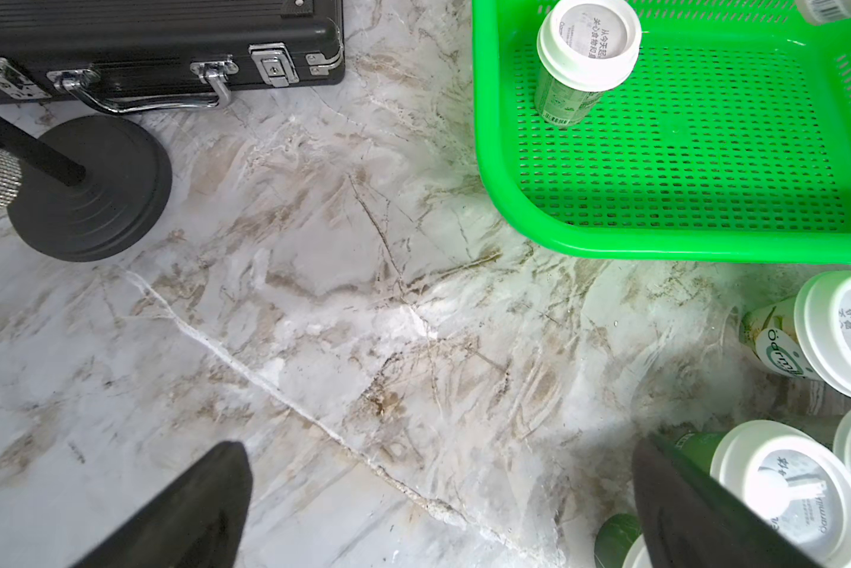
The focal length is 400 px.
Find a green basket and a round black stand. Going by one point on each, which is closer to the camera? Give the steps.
Green basket: at (784, 139), depth: about 34.8 cm
Round black stand: at (80, 223), depth: about 28.9 cm
Comparison: 28.9 < 34.8
Answer: round black stand
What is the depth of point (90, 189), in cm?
29.6
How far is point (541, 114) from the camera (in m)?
0.339
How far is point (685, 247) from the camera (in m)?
0.214
